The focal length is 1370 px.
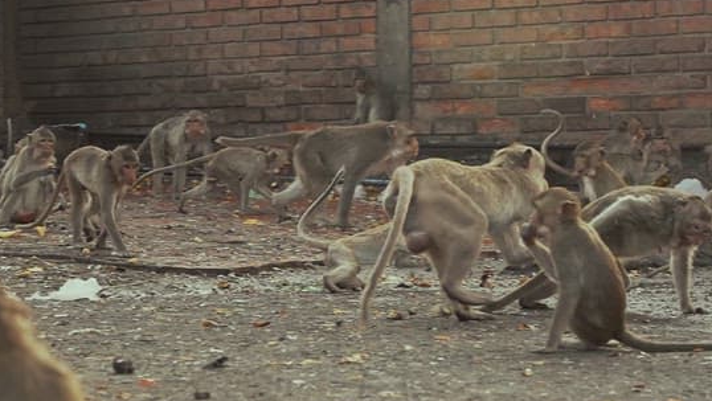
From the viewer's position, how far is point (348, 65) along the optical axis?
49.6 ft

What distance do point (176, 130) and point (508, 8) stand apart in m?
3.71

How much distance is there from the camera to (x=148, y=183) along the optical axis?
15801 mm

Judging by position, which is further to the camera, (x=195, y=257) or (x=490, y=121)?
(x=490, y=121)

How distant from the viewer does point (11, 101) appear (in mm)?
17406

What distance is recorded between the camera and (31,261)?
9378 mm

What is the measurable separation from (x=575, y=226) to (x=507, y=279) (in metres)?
2.84

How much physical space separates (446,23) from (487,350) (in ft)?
28.2

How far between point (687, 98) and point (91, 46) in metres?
7.38

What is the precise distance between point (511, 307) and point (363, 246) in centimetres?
137

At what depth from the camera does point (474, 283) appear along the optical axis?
29.4ft

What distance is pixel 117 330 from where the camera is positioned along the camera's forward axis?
22.6 ft

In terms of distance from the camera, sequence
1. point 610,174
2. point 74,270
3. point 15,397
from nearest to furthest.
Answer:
point 15,397
point 74,270
point 610,174

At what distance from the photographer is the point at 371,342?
6.50m

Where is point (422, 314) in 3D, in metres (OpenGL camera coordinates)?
(0.37, -0.63, -7.55)

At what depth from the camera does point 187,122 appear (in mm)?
14272

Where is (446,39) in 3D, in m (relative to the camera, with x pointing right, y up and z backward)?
(0.96, 1.72, -14.55)

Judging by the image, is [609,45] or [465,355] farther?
[609,45]

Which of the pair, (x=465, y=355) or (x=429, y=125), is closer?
(x=465, y=355)

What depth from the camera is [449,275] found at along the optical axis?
720 centimetres

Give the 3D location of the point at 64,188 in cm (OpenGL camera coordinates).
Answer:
(-249, 10, -1172)

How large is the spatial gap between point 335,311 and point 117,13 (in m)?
9.95

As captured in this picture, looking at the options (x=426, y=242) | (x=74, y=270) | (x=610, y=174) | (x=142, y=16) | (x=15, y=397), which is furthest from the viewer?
(x=142, y=16)
